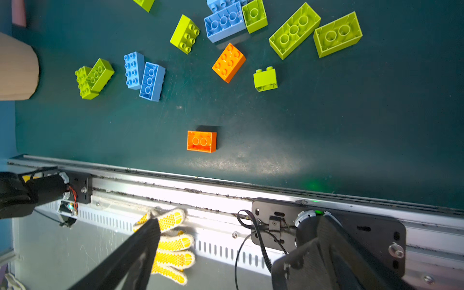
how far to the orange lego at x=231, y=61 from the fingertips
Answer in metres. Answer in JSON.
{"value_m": 0.229}
